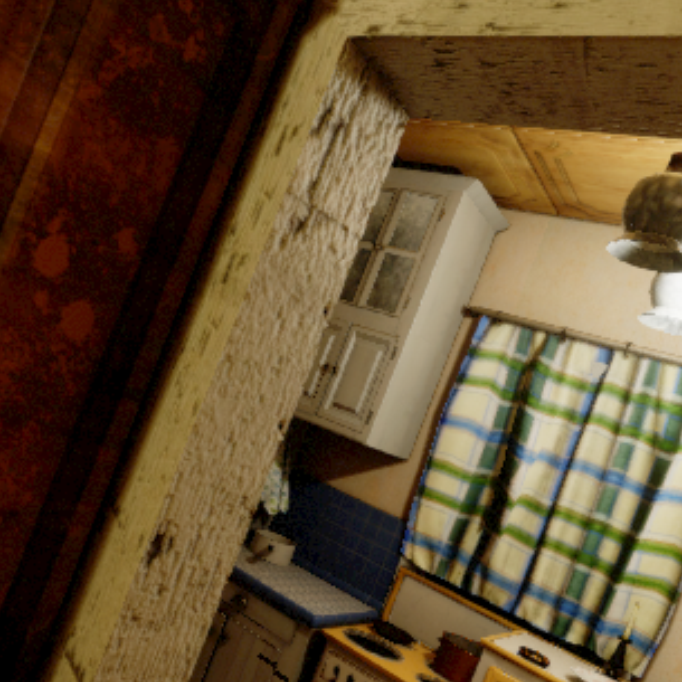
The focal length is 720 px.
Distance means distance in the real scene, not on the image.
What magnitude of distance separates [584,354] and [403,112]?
7.85 ft

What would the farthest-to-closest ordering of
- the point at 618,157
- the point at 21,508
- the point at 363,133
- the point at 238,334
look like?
the point at 618,157 > the point at 363,133 > the point at 238,334 > the point at 21,508

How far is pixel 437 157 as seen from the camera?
3482mm

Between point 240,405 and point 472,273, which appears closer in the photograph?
point 240,405

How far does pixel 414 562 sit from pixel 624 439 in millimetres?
1091

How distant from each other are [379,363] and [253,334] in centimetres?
233

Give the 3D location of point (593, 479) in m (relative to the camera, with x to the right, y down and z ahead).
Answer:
(1.07, 0.61, 3.21)

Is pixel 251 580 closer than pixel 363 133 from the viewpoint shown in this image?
No

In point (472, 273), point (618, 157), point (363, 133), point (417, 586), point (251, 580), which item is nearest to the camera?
point (363, 133)

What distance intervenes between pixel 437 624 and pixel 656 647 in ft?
2.93

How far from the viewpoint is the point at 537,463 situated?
3268 millimetres

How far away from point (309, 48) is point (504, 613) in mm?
2892

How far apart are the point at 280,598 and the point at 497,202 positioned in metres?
2.21

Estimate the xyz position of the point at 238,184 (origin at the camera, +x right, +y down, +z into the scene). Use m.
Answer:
(-0.16, -0.23, 1.06)

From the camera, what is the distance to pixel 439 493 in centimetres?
346

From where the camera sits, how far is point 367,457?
377 cm

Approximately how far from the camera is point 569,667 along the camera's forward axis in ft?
9.18

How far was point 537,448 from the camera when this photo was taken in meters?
3.27

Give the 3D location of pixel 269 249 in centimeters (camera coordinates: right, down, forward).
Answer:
(-11, -13, 101)

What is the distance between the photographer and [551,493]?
329 centimetres

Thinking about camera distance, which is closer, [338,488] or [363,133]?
[363,133]

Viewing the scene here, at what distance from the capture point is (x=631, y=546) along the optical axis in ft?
9.91

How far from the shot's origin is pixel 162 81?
898 mm
